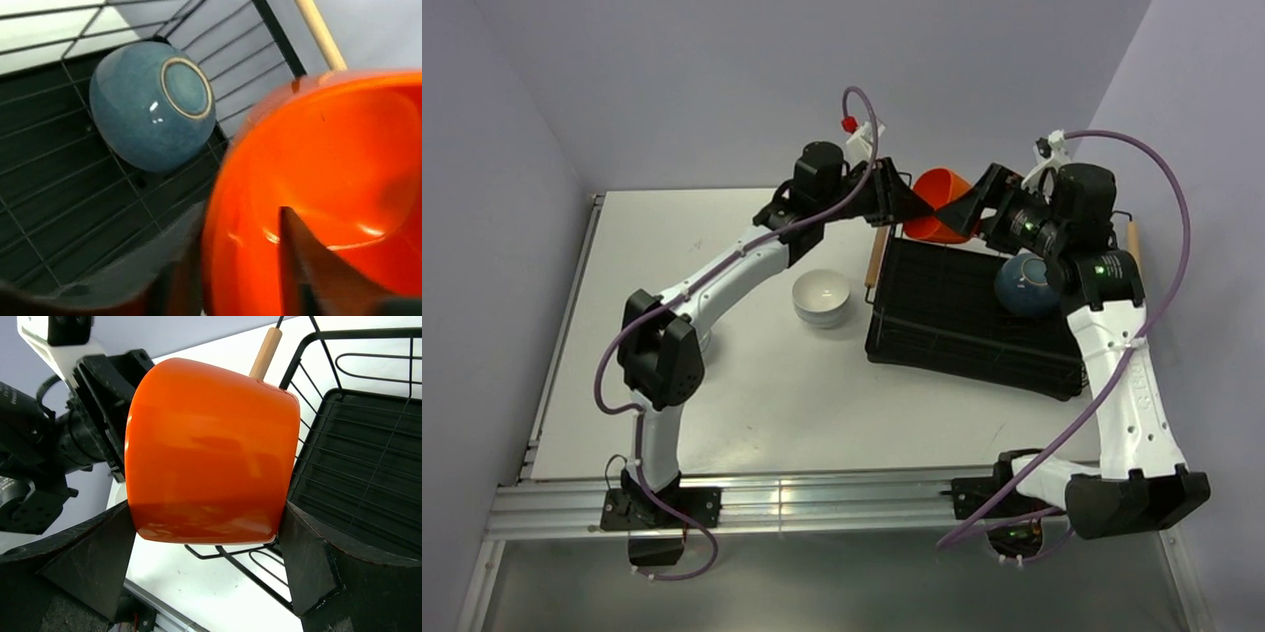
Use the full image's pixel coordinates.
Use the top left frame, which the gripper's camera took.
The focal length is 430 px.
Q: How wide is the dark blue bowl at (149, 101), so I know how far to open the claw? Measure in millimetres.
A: 123 millimetres.
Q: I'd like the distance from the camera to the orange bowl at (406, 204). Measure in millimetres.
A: 181 millimetres.
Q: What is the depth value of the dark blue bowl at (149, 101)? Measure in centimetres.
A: 40.2 centimetres.
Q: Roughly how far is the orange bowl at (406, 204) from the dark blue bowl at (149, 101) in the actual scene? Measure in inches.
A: 11.3 inches.
